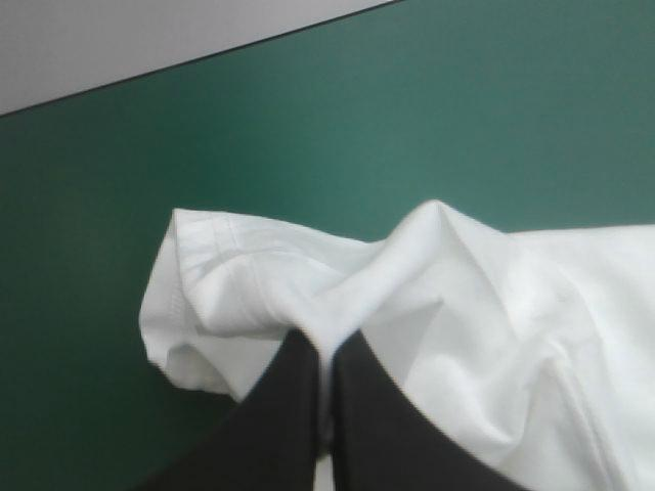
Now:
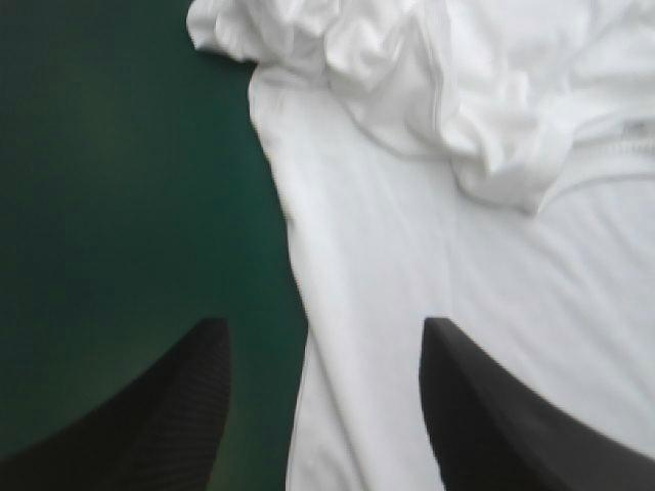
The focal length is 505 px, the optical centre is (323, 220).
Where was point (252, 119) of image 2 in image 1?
out of view
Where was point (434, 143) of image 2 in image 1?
out of view
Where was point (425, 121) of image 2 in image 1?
out of view
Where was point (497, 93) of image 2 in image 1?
out of view
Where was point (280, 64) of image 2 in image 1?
hidden
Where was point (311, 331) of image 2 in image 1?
out of view
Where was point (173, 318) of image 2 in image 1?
out of view
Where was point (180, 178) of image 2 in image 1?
out of view
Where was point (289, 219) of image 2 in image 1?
out of view
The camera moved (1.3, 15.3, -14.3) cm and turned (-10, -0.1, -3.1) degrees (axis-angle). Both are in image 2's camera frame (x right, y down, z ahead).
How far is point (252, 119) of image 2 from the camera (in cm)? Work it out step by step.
Match in image 1: out of view, so can't triangulate
Depth ≈ 37.0 cm
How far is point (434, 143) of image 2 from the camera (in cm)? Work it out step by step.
Match in image 1: out of view, so can't triangulate
Depth ≈ 35.5 cm
